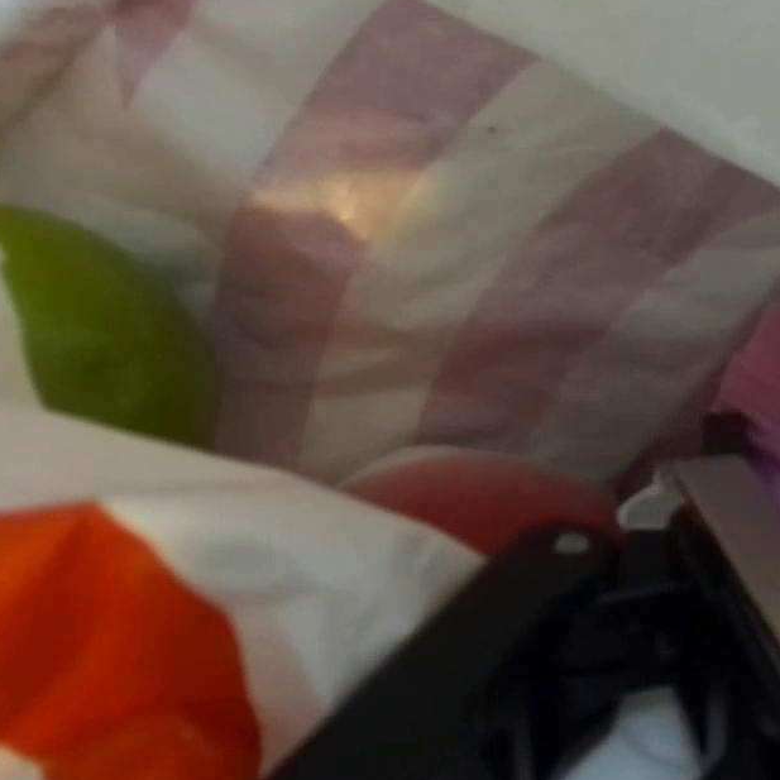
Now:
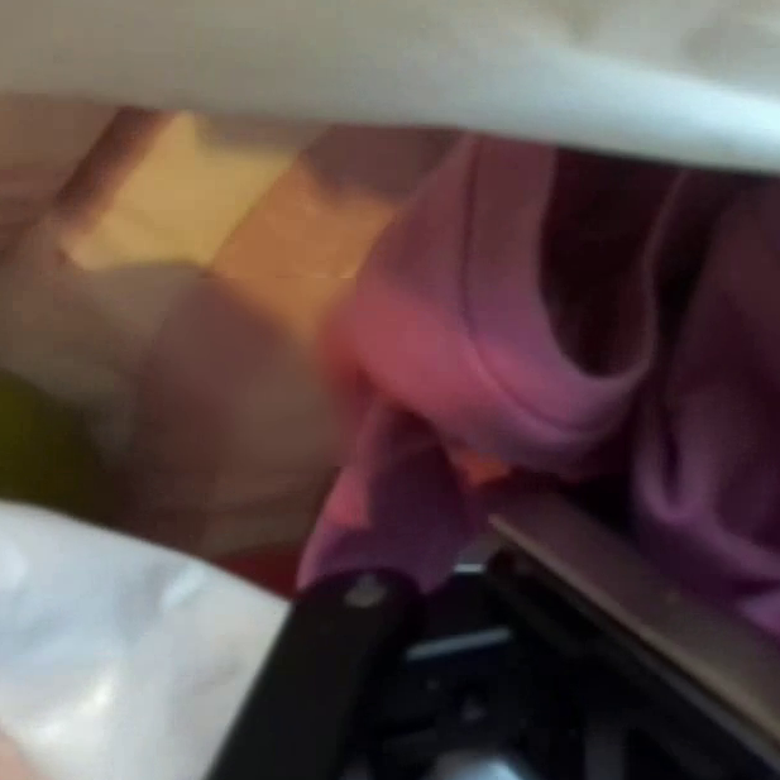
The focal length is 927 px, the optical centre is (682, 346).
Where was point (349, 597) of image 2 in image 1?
on the gripper
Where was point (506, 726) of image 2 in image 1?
on the gripper
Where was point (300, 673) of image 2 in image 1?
on the gripper
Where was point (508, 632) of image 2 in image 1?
on the gripper
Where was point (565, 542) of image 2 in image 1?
on the gripper
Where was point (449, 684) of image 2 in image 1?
on the gripper
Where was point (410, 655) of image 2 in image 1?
on the gripper
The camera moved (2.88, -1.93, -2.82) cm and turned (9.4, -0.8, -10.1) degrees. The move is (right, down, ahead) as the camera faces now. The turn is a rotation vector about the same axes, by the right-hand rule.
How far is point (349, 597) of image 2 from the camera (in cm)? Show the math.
Same point in image 1: it moves with the camera, so can't triangulate
Depth ≈ 10.0 cm
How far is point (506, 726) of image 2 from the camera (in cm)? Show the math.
Same point in image 1: it moves with the camera, so can't triangulate
Depth ≈ 11.2 cm
